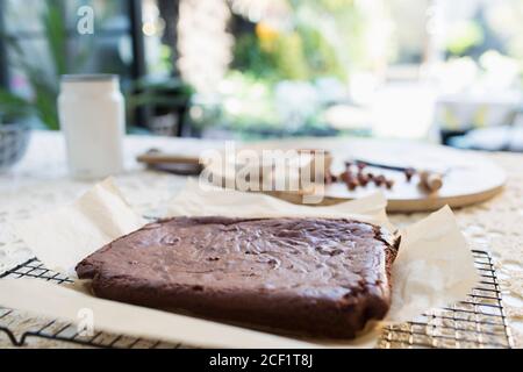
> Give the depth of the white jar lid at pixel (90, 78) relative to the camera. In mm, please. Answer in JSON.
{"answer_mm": 897}
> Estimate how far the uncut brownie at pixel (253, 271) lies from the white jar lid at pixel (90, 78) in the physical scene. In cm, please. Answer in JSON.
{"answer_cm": 40.0}
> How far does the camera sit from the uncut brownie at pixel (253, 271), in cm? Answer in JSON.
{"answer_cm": 59.5}
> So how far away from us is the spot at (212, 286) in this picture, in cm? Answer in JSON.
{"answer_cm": 57.3}
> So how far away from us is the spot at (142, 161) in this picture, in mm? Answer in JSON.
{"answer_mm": 978}
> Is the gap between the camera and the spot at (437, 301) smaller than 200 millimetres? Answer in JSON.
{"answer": false}
